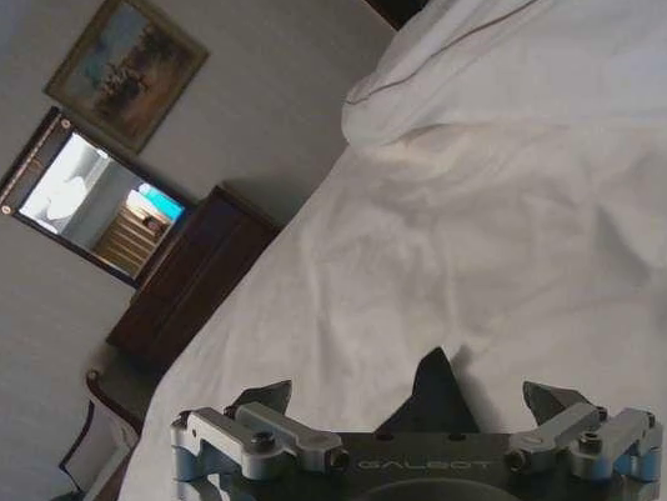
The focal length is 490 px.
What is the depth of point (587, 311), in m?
0.308
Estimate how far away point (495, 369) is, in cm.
34.6
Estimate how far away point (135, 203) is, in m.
3.164
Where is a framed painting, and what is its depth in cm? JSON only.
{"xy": [131, 63], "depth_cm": 299.1}
